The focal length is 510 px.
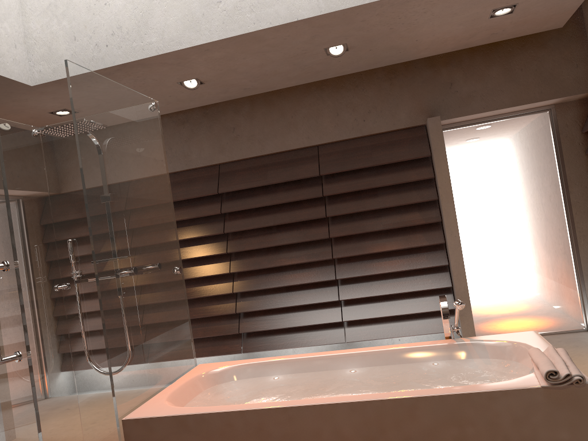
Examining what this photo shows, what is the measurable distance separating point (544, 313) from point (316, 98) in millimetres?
2803

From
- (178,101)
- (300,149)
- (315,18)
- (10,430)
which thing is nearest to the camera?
(10,430)

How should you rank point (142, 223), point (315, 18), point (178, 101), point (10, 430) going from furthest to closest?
point (178, 101) → point (315, 18) → point (142, 223) → point (10, 430)

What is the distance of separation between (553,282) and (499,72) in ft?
6.23

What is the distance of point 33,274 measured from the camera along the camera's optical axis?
319 centimetres

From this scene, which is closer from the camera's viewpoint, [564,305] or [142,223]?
[142,223]

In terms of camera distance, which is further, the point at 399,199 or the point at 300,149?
the point at 300,149

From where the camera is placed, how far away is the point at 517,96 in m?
4.28

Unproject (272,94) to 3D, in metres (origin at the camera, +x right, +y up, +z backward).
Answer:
(-0.20, 1.17, -4.74)

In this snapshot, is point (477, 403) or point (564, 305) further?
point (564, 305)

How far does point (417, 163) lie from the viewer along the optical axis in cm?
446

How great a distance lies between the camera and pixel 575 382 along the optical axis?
75.2 inches

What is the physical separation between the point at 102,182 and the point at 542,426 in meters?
2.22

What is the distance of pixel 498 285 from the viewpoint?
460 centimetres

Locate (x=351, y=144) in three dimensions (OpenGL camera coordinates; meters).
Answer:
(0.53, 0.69, -4.65)

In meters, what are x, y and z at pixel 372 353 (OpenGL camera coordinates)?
(0.45, -0.76, -2.91)

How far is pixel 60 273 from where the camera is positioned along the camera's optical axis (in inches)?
135

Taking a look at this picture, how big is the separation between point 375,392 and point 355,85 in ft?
9.70

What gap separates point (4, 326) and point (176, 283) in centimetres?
112

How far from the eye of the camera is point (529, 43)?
4.26 m

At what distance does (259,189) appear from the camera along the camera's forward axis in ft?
15.7

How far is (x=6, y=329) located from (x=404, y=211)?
128 inches

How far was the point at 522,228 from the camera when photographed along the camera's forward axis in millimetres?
4546
